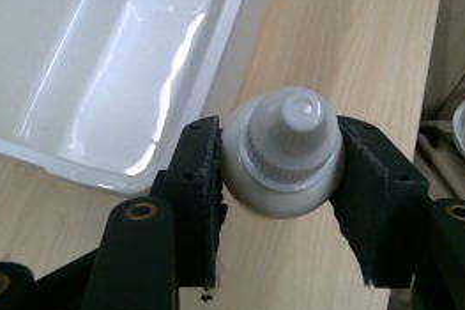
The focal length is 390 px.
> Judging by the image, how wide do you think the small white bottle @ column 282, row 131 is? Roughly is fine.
0.03 meters
